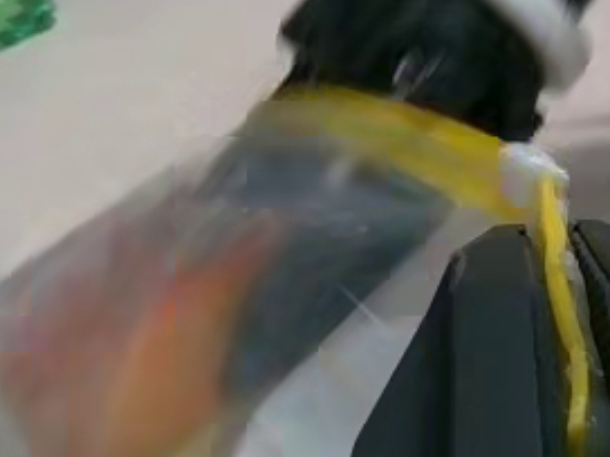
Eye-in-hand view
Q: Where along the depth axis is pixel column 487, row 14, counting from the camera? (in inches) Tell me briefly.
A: Pixel column 487, row 14 lies at roughly 7.2 inches from the camera.
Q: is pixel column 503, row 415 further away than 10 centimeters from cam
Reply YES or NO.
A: NO.
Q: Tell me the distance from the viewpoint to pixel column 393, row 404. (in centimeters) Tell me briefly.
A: The distance between the lens and pixel column 393, row 404 is 7.2 centimeters.
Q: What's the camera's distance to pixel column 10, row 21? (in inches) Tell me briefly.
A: Pixel column 10, row 21 has a depth from the camera of 24.9 inches.
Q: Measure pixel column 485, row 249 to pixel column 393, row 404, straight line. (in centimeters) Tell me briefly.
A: Going straight from pixel column 485, row 249 to pixel column 393, row 404 covers 2.0 centimeters.
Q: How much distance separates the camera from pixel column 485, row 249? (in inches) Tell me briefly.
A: The camera is separated from pixel column 485, row 249 by 3.3 inches.
